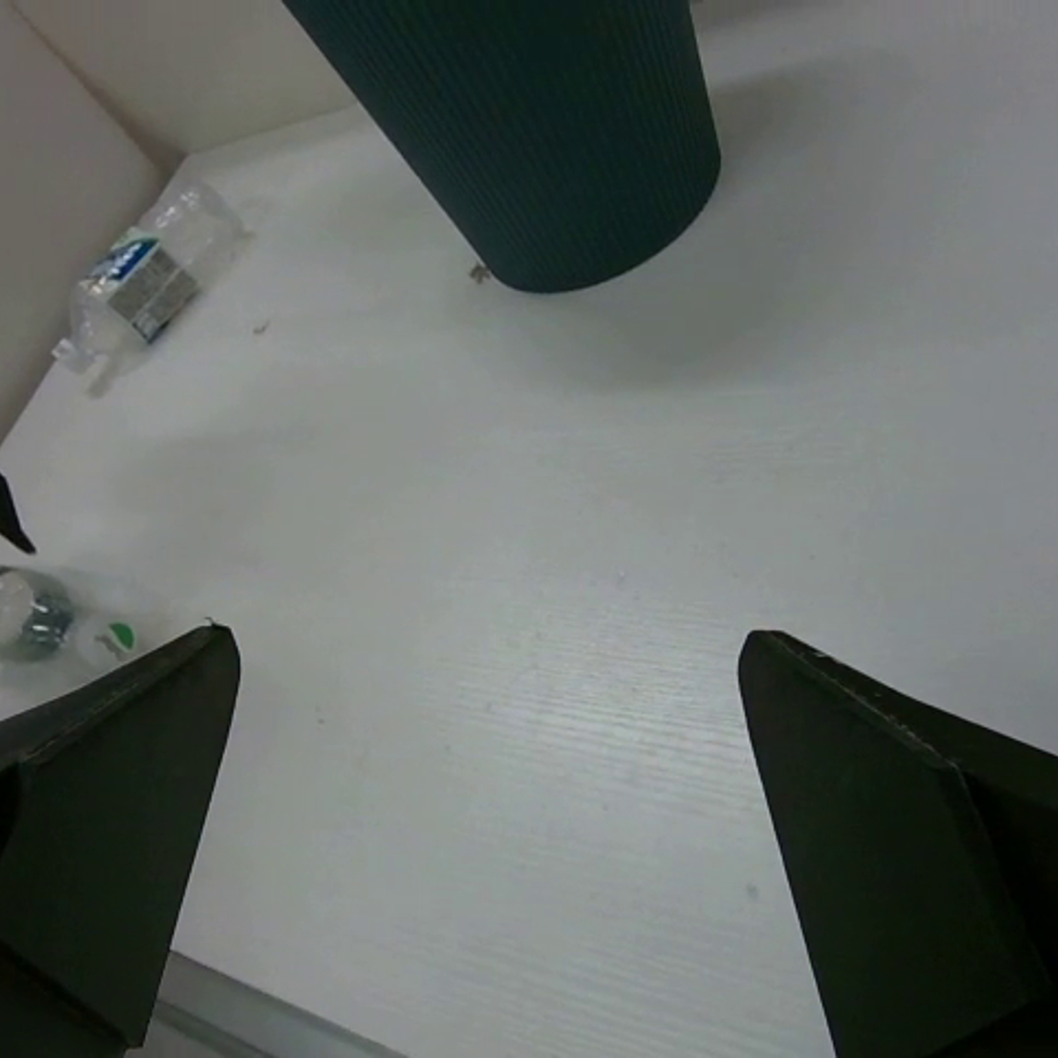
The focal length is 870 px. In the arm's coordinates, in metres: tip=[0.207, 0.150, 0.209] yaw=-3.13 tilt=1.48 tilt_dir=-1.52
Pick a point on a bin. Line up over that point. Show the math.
Bin: at (536, 133)
Spot straight below the gripper: (753, 896)
Gap right in the image: about -0.026 m
Gap up in the image: about 0.343 m
Image right, in the arm's axes = (cos(yaw), sin(yaw)) = (cos(-3.13), sin(-3.13)) = (-1.000, -0.012)
Image up, in the arm's axes = (-sin(yaw), cos(yaw)) = (0.012, -1.000)
Move = gap right * image right + gap up * image up = -0.026 * (-1.000, -0.012) + 0.343 * (0.012, -1.000) = (0.030, -0.343) m
Target = tip + move = (0.207, 0.150) + (0.030, -0.343) = (0.237, -0.193) m
Distance to move = sqrt(0.030^2 + (-0.343)^2) = 0.344 m
Lined up already (within 0.02 m)? 0.344 >= 0.02, so no
